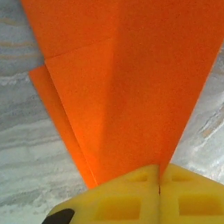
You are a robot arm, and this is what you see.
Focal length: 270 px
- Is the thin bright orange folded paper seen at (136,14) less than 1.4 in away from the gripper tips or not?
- nope
